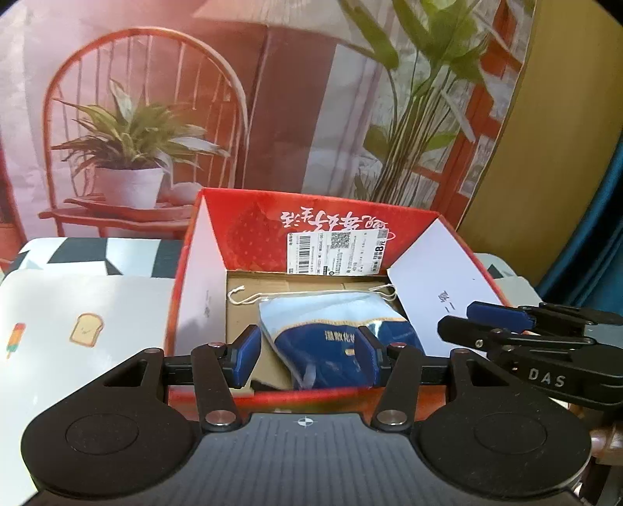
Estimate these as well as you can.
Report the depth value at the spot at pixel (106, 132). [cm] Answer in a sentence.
The spot at pixel (106, 132) has a depth from the camera of 34.7 cm.

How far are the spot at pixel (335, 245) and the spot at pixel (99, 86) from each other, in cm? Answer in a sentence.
Between the spot at pixel (335, 245) and the spot at pixel (99, 86), the distance is 43.0 cm.

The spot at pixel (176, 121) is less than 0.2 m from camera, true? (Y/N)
N.

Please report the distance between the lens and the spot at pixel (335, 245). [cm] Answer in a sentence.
The spot at pixel (335, 245) has a depth from the camera of 33.8 cm.

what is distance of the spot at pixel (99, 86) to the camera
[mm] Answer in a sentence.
The distance between the lens and the spot at pixel (99, 86) is 293 mm.

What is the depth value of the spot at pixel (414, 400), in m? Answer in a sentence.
The depth of the spot at pixel (414, 400) is 0.064 m.

